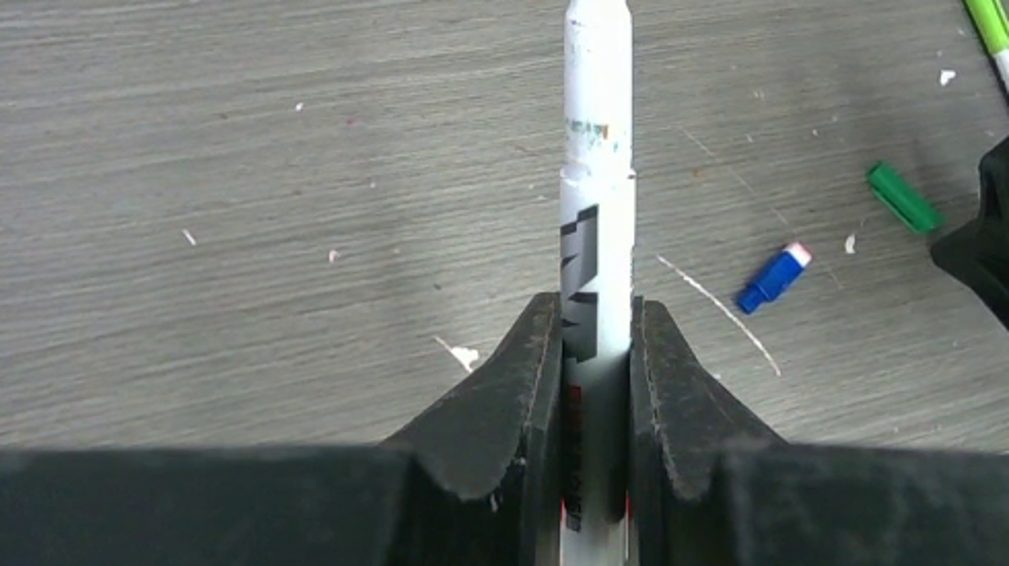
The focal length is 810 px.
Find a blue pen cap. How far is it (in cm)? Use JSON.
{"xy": [787, 268], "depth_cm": 36.6}
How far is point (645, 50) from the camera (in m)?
0.380
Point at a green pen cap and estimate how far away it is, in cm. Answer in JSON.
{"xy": [892, 188], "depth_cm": 38.8}
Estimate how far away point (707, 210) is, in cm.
37.6
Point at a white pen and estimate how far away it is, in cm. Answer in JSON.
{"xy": [598, 182], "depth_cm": 10.1}
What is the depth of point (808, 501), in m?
0.034
